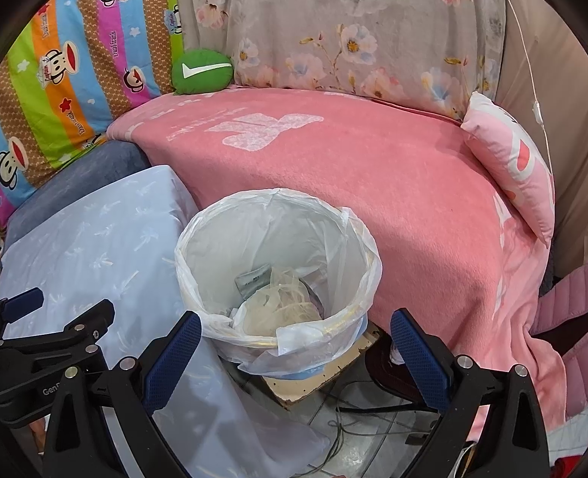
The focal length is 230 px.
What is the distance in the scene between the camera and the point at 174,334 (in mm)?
85

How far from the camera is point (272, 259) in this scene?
453 mm

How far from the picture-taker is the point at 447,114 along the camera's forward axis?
0.637m

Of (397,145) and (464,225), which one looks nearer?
(464,225)

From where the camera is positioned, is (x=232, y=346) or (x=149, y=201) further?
(x=149, y=201)

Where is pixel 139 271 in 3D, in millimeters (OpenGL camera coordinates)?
(-217, -43, -278)

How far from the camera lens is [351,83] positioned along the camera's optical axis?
2.601 ft

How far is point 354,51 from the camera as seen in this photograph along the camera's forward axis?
0.667 metres

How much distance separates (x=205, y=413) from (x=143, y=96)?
1371 millimetres

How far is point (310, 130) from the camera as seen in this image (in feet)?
1.669

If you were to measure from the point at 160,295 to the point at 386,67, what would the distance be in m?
0.954

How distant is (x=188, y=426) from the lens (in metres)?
0.149

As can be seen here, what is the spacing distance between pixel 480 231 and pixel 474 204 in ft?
0.245

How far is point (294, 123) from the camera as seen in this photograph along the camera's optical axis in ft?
1.783

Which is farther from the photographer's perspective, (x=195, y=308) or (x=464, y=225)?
(x=464, y=225)

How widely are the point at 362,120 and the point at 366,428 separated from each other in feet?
3.458

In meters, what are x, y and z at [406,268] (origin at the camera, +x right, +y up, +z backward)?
(0.160, -0.040, -0.305)

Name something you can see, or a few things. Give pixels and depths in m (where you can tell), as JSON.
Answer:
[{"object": "pink blanket", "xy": [352, 165], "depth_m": 0.394}, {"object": "white plastic bag", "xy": [344, 229], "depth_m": 0.328}, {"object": "small grey packet", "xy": [253, 279], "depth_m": 0.453}, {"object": "pink pillow", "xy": [511, 161]}, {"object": "striped monkey-print quilt", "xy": [59, 81]}, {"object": "green cushion", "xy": [202, 72], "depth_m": 0.965}]
